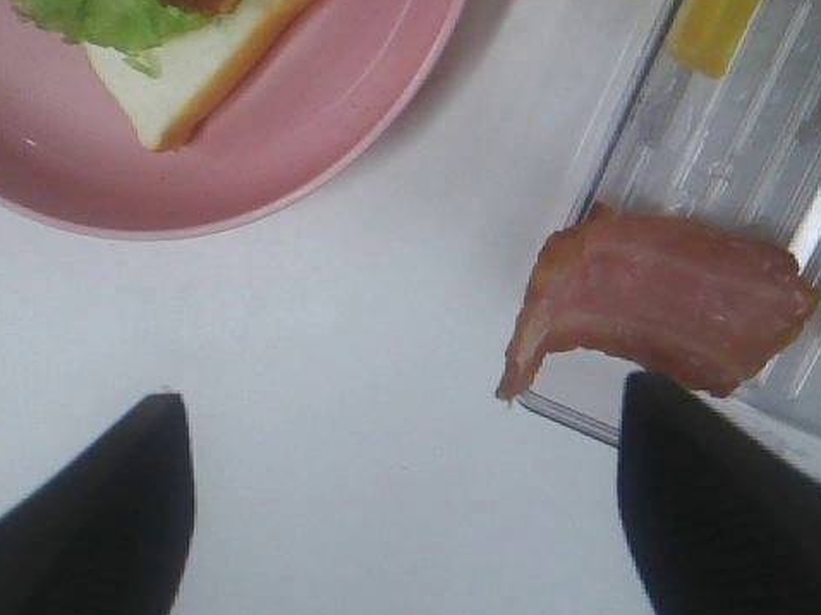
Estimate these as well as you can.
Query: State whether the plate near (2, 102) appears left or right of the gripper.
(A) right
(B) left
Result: (B) left
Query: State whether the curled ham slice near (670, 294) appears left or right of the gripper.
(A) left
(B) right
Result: (B) right
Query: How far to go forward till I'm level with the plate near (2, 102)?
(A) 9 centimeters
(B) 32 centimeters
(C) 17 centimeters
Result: (C) 17 centimeters
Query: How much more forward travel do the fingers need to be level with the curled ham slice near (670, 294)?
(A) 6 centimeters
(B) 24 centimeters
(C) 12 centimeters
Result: (C) 12 centimeters
